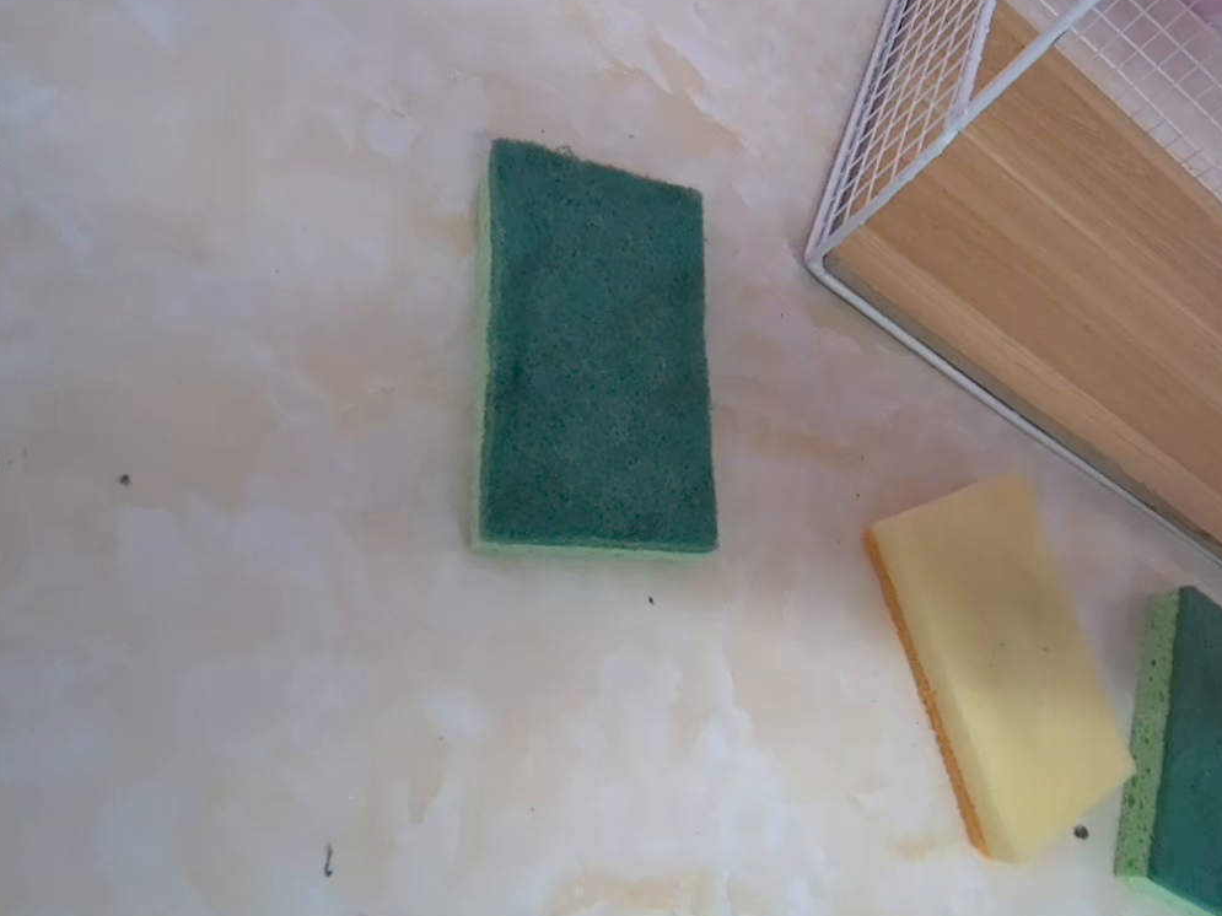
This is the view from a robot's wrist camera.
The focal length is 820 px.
Query: How far does the yellow sponge seen at [1019, 709] lie from the point of view of this shot?
Options: 0.286 metres | 0.539 metres | 0.152 metres | 1.015 metres
Result: 0.286 metres
Query: Test: the green sponge seen at [593, 458] width greater than 0.084 metres?
Options: No | Yes
Result: No
Query: Could you tell me how long the green sponge seen at [593, 458] is in the real world?
Options: 0.113 metres | 0.185 metres | 0.069 metres
Result: 0.113 metres
